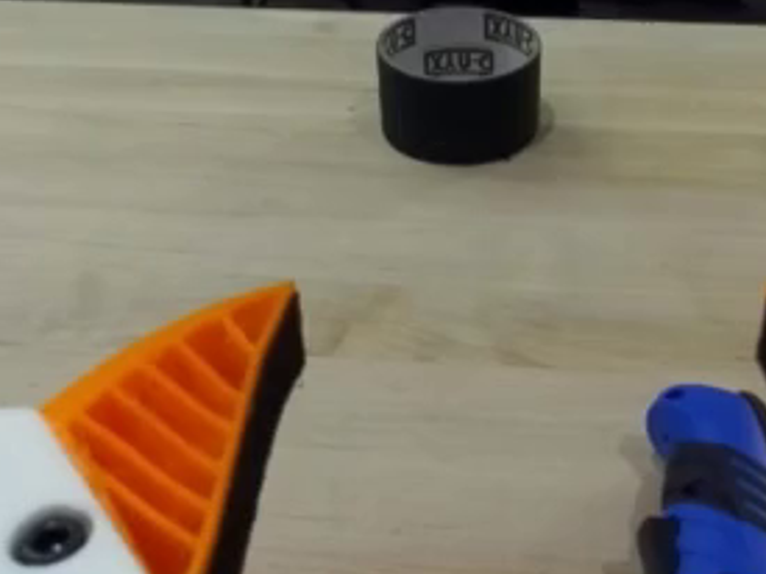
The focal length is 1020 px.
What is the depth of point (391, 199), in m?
0.485
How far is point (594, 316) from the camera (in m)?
0.421
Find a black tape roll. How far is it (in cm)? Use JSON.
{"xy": [455, 79], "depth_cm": 49.6}
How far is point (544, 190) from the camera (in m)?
0.492
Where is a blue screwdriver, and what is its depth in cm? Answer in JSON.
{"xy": [731, 572], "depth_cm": 28.3}
